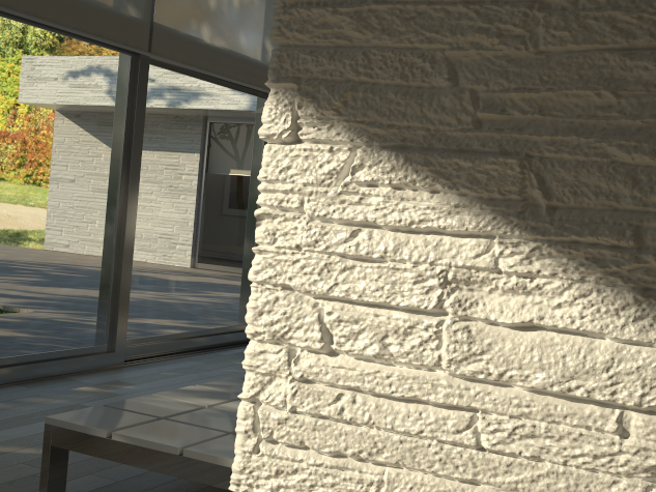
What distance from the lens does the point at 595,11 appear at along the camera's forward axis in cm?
96

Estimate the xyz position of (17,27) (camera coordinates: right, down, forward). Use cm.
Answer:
(-174, -122, 515)

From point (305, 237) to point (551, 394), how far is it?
0.34 m

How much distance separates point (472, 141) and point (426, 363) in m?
0.26

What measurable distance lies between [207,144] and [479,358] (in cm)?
617

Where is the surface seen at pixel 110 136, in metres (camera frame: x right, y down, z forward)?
(-1.40, -0.71, 5.92)

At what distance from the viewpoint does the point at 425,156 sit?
105 centimetres

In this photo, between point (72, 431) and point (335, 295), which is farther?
point (72, 431)

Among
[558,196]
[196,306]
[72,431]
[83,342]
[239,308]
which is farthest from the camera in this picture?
[239,308]

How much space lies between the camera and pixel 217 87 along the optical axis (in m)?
7.06

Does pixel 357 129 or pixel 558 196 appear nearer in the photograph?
pixel 558 196

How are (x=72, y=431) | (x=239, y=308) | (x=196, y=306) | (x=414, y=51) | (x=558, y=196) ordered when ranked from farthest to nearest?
(x=239, y=308), (x=196, y=306), (x=72, y=431), (x=414, y=51), (x=558, y=196)

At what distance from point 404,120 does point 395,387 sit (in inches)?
12.2

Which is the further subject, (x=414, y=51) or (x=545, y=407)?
(x=414, y=51)

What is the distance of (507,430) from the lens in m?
1.00

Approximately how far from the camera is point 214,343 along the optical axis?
23.9 ft

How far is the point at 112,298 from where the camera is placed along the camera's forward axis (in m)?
6.08

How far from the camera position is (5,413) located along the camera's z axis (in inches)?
183

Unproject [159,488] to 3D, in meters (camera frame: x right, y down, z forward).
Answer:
(-0.66, 0.95, 3.65)

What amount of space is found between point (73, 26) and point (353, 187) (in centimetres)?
477

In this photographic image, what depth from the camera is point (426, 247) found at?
105 centimetres

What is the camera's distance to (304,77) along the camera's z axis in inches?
44.4

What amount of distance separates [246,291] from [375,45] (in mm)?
6693
